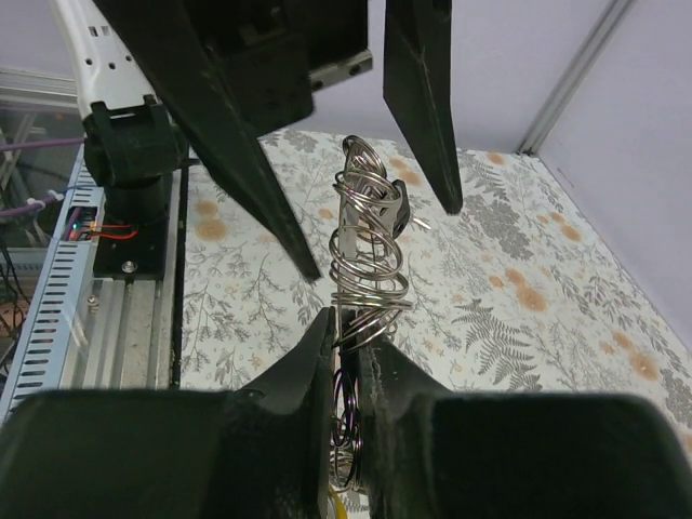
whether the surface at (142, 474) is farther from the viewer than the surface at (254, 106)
no
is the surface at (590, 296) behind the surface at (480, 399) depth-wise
yes
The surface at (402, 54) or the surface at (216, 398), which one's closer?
Looking at the surface at (216, 398) and the surface at (402, 54), what sits nearer the lens is the surface at (216, 398).
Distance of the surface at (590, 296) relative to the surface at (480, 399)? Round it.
Measured in 3D, the distance from the surface at (480, 399) to the surface at (590, 296) is 28 inches.
